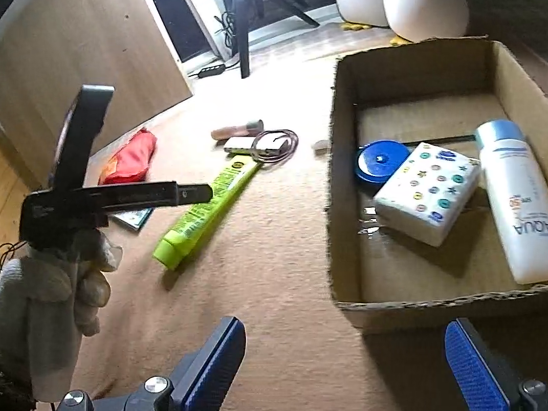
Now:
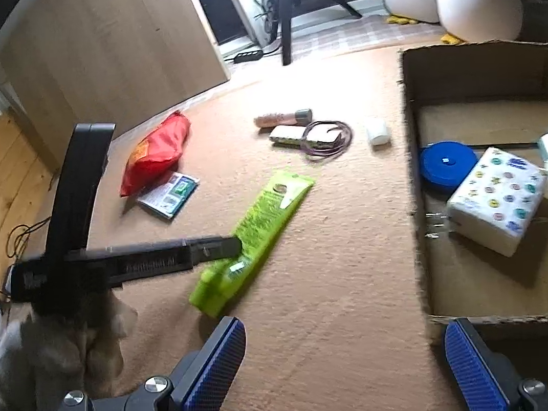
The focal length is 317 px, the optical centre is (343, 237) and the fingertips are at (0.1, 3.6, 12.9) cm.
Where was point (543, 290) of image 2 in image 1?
[474, 279]
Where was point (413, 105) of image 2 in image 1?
[355, 108]
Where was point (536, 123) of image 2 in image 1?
[476, 115]
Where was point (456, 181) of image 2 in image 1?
[386, 178]
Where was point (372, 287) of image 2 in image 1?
[309, 282]
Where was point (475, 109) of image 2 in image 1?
[415, 107]
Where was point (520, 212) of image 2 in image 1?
[443, 202]
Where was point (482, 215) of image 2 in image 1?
[404, 207]
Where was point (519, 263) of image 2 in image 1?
[451, 253]
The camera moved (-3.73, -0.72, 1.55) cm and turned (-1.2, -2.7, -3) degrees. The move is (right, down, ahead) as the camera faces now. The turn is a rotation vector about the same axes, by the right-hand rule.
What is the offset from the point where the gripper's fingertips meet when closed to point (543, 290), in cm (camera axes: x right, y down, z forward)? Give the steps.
Match in image 1: (474, 279)
Lens distortion: too large to triangulate
Estimated depth ≈ 17.9 cm
Right of the camera ≈ 13.3 cm
Down from the camera ≈ 3.6 cm
Offset = (right, down, depth) − fingertips = (13.3, 3.6, 17.9) − (0.1, 3.6, 12.9) = (13.2, 0.0, 5.0) cm
Would the fingertips close on that exact spot? no
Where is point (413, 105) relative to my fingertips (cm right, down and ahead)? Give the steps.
Match in image 1: (355, 108)
Lens distortion: too large to triangulate
Estimated depth ≈ 30.1 cm
Right of the camera ≈ 7.2 cm
Down from the camera ≈ -13.6 cm
Offset = (right, down, depth) − fingertips = (7.2, -13.6, 30.1) − (0.1, 3.6, 12.9) = (7.1, -17.2, 17.2) cm
Would the fingertips close on that exact spot? no
